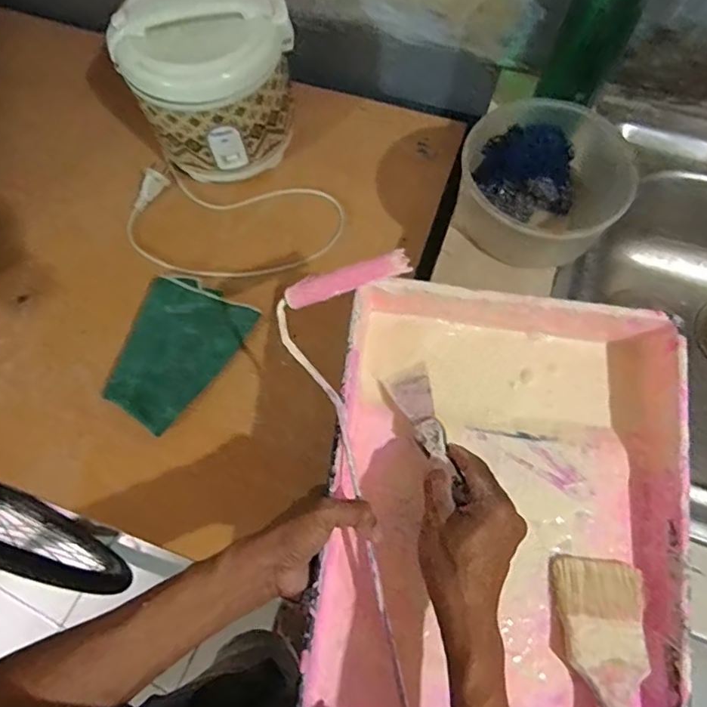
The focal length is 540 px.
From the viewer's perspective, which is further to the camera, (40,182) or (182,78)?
(40,182)

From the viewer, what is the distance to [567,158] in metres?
0.605

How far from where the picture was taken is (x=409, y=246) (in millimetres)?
699

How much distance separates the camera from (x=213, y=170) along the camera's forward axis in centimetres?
69.1

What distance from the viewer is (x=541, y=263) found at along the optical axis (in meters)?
0.578

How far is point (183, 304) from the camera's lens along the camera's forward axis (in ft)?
2.143

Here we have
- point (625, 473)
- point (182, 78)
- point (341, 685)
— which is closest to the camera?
point (341, 685)

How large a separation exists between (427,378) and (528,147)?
29.2 cm

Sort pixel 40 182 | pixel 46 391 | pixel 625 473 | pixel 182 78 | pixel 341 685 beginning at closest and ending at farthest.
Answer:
pixel 341 685
pixel 625 473
pixel 182 78
pixel 46 391
pixel 40 182

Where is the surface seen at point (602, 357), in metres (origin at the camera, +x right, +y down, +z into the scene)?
(0.234, 0.004, 0.509)

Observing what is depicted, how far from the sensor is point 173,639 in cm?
37.2

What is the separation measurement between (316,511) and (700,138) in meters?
0.647

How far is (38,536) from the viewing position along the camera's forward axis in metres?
1.163

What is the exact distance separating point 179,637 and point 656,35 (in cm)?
74.6

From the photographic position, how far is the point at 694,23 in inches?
22.56

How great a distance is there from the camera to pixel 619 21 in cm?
52.7

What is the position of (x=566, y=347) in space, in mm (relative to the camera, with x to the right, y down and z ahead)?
(202, -6, 514)

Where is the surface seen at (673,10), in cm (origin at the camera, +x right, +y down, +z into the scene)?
(33.9, -36.4, 57.0)

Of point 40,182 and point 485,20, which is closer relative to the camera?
point 485,20

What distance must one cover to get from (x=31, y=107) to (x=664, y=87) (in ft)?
3.016

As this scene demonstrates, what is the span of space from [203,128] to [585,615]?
2.020 ft

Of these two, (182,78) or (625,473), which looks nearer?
(625,473)

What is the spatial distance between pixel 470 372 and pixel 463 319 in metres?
0.050
